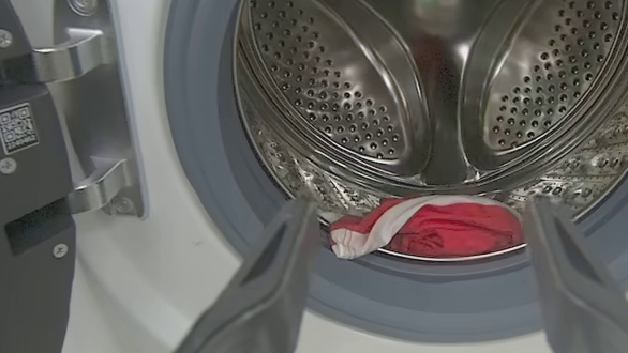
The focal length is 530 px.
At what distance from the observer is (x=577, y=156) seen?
25.61 inches

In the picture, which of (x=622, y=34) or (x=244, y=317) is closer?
(x=244, y=317)

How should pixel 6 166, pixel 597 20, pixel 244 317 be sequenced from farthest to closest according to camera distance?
pixel 597 20 > pixel 6 166 > pixel 244 317

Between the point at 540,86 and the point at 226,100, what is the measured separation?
479 millimetres

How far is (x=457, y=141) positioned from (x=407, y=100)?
0.093 metres

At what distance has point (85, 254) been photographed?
37.6 cm

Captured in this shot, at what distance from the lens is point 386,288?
403 mm

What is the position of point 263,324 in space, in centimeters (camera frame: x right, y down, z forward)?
(-0.8, 2.3, 8.6)

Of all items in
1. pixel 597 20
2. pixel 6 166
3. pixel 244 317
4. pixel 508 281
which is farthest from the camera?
pixel 597 20

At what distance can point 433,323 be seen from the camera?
0.379m

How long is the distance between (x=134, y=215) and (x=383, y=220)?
7.66 inches

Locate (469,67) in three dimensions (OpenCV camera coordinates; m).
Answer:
(0.200, -0.142, 0.669)

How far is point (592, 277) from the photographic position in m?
0.076

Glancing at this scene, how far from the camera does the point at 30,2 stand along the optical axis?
0.307 m

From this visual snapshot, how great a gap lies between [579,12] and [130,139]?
0.546 metres

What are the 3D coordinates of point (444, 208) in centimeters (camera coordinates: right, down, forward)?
(11.6, 2.9, 46.7)

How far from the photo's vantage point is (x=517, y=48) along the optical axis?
0.648m

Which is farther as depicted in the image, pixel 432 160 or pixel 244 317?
pixel 432 160

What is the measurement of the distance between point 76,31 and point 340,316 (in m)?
0.240

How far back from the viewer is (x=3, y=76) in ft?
0.904

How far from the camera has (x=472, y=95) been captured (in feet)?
2.249

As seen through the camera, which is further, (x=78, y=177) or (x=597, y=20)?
(x=597, y=20)

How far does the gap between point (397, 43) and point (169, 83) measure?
0.405 meters
